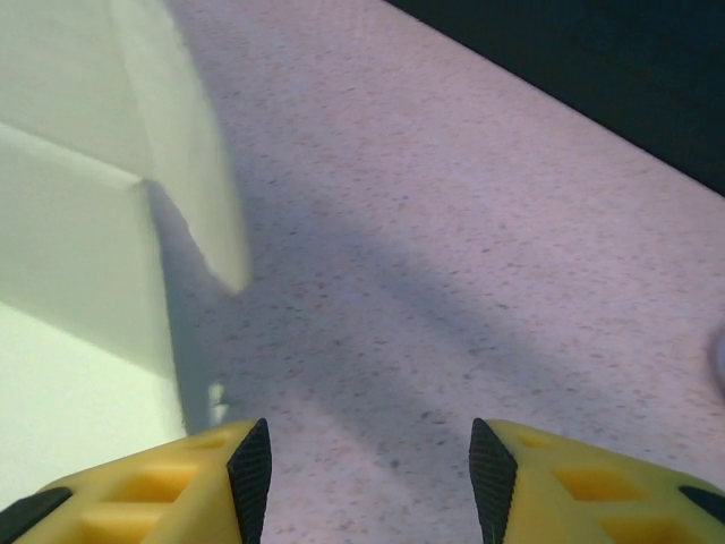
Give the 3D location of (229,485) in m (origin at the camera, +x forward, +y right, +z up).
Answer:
(0.069, -0.021, -0.033)

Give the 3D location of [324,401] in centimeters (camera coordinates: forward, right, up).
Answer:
(23.4, -2.1, -6.6)

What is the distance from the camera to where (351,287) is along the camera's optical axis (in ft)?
0.917

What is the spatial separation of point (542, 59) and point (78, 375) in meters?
0.491

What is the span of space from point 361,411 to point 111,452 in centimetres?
12.0

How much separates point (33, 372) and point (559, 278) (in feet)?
1.061

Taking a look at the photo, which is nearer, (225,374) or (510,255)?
(225,374)

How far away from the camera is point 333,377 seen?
24.2 cm

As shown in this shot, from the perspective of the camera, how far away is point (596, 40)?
421mm

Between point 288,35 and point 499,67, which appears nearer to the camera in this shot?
point 288,35

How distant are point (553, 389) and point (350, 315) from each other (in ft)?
0.425

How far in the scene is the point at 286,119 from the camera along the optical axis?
363mm

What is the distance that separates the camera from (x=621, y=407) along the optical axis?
0.876 ft

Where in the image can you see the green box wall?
(68,283)

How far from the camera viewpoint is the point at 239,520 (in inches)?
2.91

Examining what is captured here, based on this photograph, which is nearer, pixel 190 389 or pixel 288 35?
pixel 190 389

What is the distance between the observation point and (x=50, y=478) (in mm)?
193

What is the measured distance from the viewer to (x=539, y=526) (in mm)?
59
